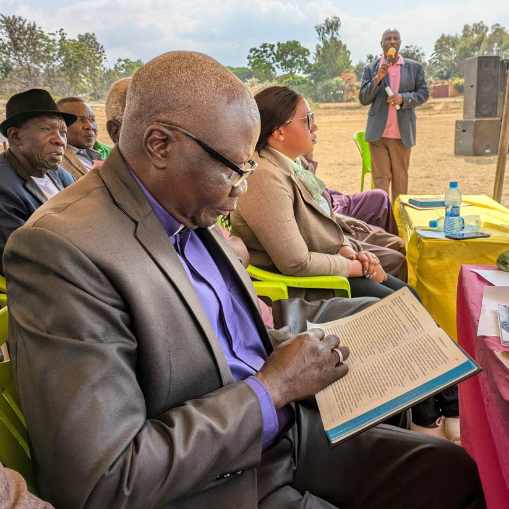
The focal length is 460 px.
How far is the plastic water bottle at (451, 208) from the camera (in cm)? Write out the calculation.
Opposite edges: (455, 181), (452, 235)
True size ≈ 32.2 cm
Size in the image = √((455 − 452)² + (235 − 181)²) = 54 px
Distance = focal length × true size / size in the image = 460 × 32.2 / 54 = 274.3 cm
